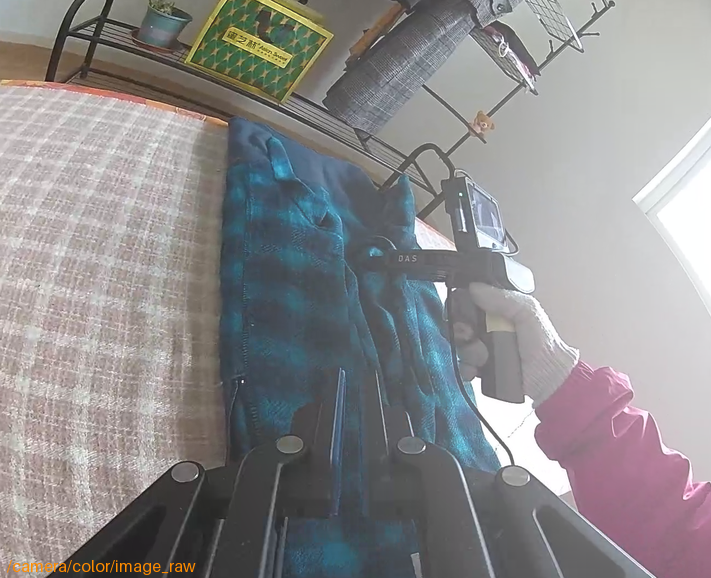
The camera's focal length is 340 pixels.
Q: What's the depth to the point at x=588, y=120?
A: 116.3 cm.
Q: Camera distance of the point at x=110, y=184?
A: 28.0 cm.
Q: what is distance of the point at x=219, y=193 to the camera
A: 38.0 cm.
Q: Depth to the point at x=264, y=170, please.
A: 38.4 cm.
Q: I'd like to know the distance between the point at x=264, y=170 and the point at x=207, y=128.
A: 17.6 cm.
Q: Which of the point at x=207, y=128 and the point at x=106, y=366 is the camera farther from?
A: The point at x=207, y=128.
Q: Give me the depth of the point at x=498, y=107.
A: 120.5 cm.
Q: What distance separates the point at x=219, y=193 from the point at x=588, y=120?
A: 164.9 cm.
